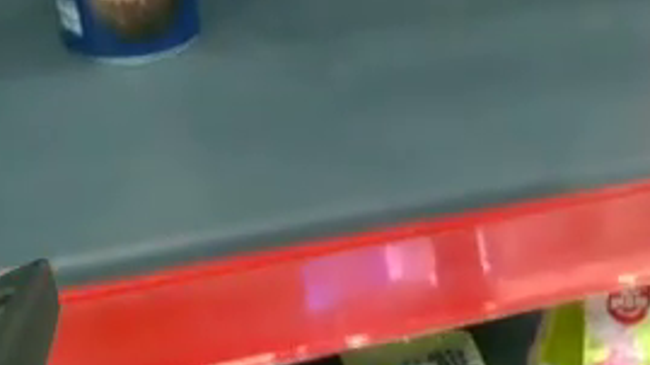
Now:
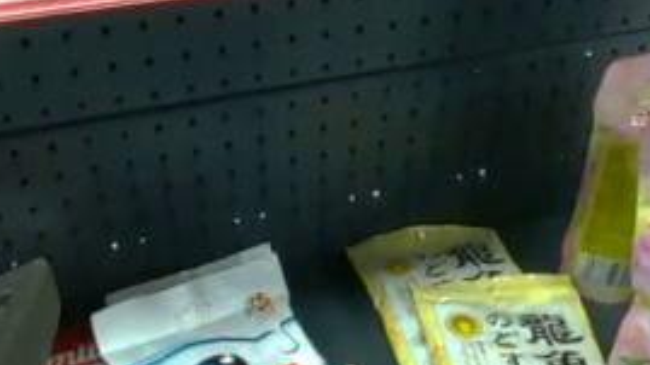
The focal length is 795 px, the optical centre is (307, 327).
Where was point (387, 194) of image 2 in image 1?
hidden
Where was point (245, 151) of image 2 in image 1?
hidden
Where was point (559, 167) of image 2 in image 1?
hidden
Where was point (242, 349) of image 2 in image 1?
out of view
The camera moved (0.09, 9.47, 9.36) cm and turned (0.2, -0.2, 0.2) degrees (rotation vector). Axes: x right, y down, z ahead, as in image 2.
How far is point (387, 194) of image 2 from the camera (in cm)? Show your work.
Match in image 1: hidden, so can't triangulate
Depth: about 66.3 cm
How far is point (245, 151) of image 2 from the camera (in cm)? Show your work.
Match in image 1: hidden, so can't triangulate
Depth: about 59.7 cm
